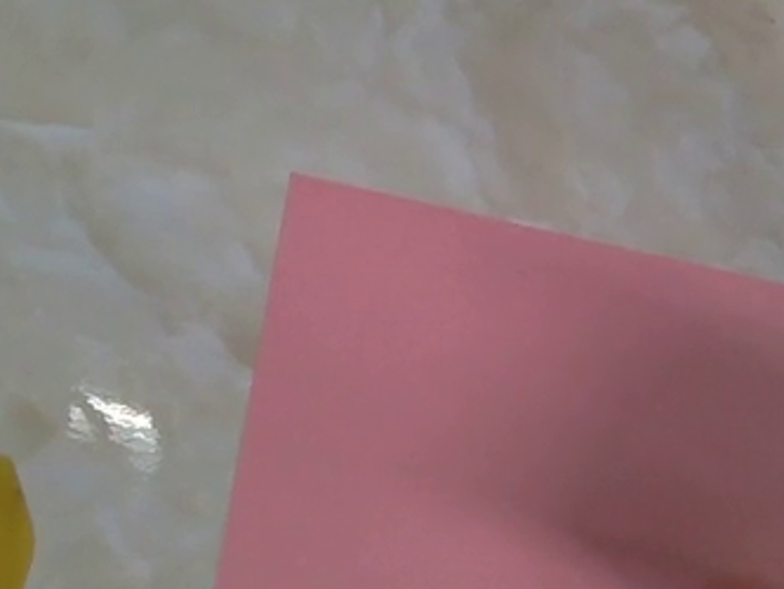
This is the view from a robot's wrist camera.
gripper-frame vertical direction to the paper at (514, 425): down
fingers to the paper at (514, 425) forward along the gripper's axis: 5.1 inches
